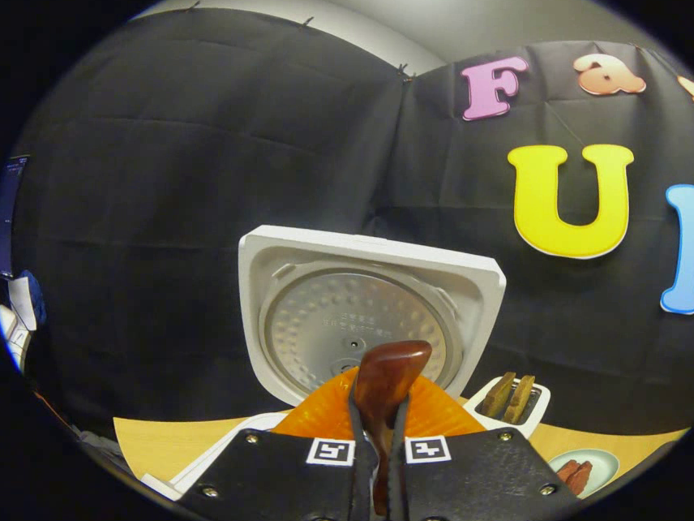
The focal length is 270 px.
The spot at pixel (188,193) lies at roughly six hundred thirty-nine millimetres from the camera.
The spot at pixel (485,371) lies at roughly five hundred twelve millimetres from the camera.
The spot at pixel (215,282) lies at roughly six hundred fifty-five millimetres from the camera.
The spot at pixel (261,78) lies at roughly six hundred forty-five millimetres from the camera.
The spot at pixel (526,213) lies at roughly four hundred eighty-six millimetres from the camera.
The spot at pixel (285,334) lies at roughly two hundred fifteen millimetres from the camera.
